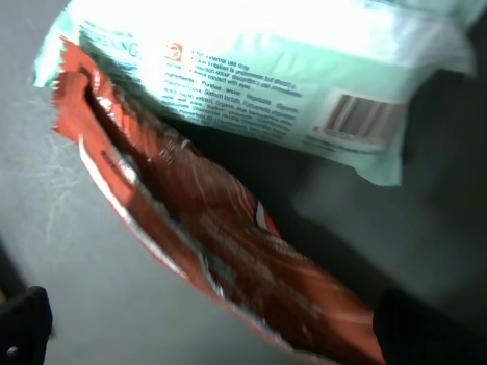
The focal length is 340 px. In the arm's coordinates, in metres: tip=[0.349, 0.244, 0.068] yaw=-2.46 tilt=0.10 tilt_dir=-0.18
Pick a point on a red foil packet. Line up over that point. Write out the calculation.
Red foil packet: at (188, 209)
Where the gripper would land: (210, 279)
Offset right in the picture ≈ -0.008 m
Offset up in the picture ≈ 0.019 m
Picture right, in the arm's axes = (cos(yaw), sin(yaw)) = (cos(-2.46), sin(-2.46)) = (-0.777, -0.630)
Picture up, in the arm's axes = (-sin(yaw), cos(yaw)) = (0.630, -0.777)
Move = offset right * picture right + offset up * picture up = -0.008 * (-0.777, -0.630) + 0.019 * (0.630, -0.777) = (0.018, -0.010) m
Target = tip + move = (0.349, 0.244) + (0.018, -0.010) = (0.367, 0.234) m
Distance to move = sqrt(0.018^2 + (-0.010)^2) = 0.021 m
Lined up before the move (within 0.02 m)? 0.021 >= 0.02, so no
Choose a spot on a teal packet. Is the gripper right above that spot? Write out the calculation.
Teal packet: at (297, 74)
Where the gripper would land: (210, 279)
Offset right in the picture ≈ 0.022 m
Offset up in the picture ≈ 0.062 m
Picture right, in the arm's axes = (cos(yaw), sin(yaw)) = (cos(-2.46), sin(-2.46)) = (-0.777, -0.630)
Picture up, in the arm's axes = (-sin(yaw), cos(yaw)) = (0.630, -0.777)
Move = offset right * picture right + offset up * picture up = 0.022 * (-0.777, -0.630) + 0.062 * (0.630, -0.777) = (0.022, -0.062) m
Target = tip + move = (0.349, 0.244) + (0.022, -0.062) = (0.371, 0.182) m
Distance to move = sqrt(0.022^2 + (-0.062)^2) = 0.066 m
Lined up (within 0.02 m)? 0.066 >= 0.02, so no
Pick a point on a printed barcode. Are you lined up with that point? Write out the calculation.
Printed barcode: at (364, 120)
Where the gripper would land: (210, 279)
Offset right in the picture ≈ 0.044 m
Offset up in the picture ≈ 0.049 m
Picture right, in the arm's axes = (cos(yaw), sin(yaw)) = (cos(-2.46), sin(-2.46)) = (-0.777, -0.630)
Picture up, in the arm's axes = (-sin(yaw), cos(yaw)) = (0.630, -0.777)
Move = offset right * picture right + offset up * picture up = 0.044 * (-0.777, -0.630) + 0.049 * (0.630, -0.777) = (-0.003, -0.066) m
Target = tip + move = (0.349, 0.244) + (-0.003, -0.066) = (0.346, 0.178) m
Distance to move = sqrt((-0.003)^2 + (-0.066)^2) = 0.066 m
Lined up (within 0.02 m)? 0.066 >= 0.02, so no
